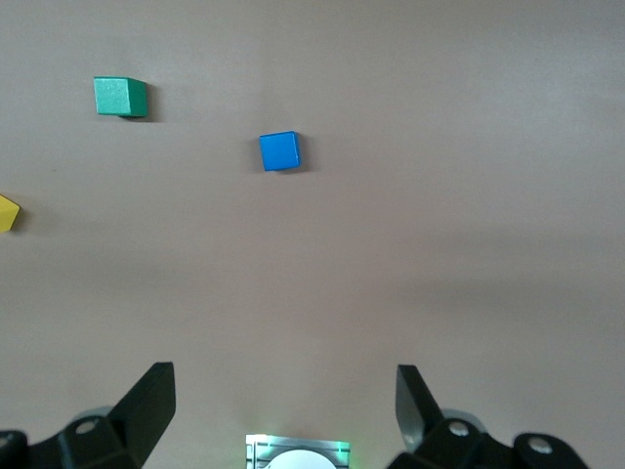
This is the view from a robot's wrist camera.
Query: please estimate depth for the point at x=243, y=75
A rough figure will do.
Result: 55 cm
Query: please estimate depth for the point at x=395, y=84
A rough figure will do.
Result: 54 cm
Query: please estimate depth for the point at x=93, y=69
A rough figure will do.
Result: 56 cm
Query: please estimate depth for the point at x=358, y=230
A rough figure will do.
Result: 60 cm
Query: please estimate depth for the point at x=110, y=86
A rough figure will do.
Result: 51 cm
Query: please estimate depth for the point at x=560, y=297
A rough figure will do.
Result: 61 cm
